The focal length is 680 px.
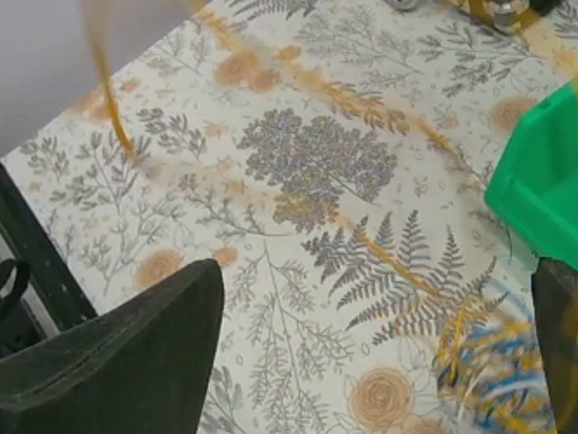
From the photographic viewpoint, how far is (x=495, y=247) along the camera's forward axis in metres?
0.45

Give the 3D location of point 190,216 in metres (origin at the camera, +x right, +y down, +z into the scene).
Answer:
(-0.079, -0.001, 0.576)

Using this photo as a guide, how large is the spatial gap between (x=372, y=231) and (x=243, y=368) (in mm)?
131

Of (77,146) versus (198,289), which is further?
(77,146)

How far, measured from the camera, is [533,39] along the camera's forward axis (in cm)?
54.4

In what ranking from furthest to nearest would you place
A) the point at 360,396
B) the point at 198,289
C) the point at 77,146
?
the point at 77,146, the point at 360,396, the point at 198,289

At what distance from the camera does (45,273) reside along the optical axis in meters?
0.60

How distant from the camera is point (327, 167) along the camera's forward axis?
0.55 metres

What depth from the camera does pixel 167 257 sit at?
0.56m

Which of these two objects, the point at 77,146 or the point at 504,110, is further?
the point at 77,146

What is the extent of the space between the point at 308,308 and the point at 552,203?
185 mm

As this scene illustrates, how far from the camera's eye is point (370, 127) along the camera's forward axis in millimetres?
556

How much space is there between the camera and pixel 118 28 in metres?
0.76

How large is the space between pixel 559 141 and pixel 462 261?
0.339 feet

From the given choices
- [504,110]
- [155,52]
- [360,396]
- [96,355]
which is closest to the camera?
[96,355]

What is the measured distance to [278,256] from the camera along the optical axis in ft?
1.70

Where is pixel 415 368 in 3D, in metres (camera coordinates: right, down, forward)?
(0.080, 0.096, 0.429)

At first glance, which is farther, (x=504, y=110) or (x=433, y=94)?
(x=433, y=94)

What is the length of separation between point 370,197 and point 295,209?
60 millimetres

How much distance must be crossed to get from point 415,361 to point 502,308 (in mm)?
65

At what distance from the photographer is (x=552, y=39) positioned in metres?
0.54

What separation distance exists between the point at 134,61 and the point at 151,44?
2.70 inches

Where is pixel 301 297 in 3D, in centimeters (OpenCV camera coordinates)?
(1.0, 5.7, 49.0)
